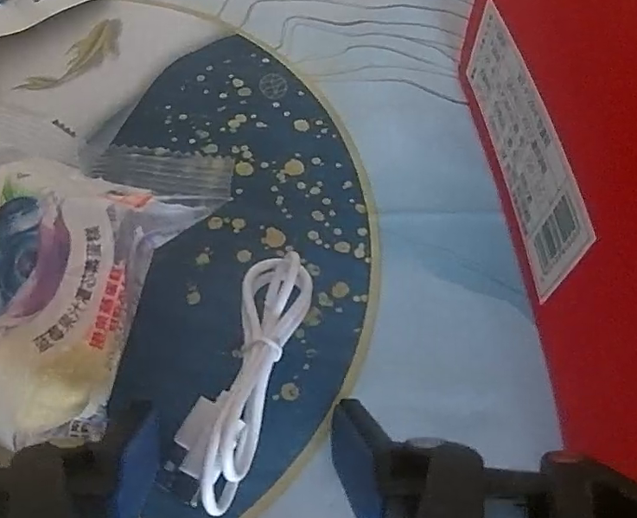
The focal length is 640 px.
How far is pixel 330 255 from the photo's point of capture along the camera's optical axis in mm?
198

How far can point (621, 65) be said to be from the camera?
0.137 metres

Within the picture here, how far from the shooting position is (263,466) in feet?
0.534

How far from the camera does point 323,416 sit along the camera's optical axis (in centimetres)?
17.1

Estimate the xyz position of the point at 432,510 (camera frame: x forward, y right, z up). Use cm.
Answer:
(7.8, 1.5, -3.2)

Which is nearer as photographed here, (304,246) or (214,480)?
(214,480)

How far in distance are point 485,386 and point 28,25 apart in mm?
217

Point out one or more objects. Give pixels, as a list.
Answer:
- clear-wrapped blueberry bread bun (22, 306)
- coiled white USB cable (254, 351)

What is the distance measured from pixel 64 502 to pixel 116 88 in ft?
0.613

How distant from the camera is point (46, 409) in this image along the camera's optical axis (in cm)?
13.4

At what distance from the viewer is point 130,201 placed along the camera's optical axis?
15.2 centimetres

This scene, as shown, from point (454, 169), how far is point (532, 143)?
39 mm

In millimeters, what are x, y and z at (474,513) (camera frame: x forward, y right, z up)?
(77, 21, -32)

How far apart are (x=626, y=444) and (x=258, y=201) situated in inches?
5.21

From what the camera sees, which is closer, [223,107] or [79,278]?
[79,278]

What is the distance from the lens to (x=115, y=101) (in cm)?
22.5

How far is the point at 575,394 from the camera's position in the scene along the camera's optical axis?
0.167m

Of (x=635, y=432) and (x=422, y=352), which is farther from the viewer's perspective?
(x=422, y=352)
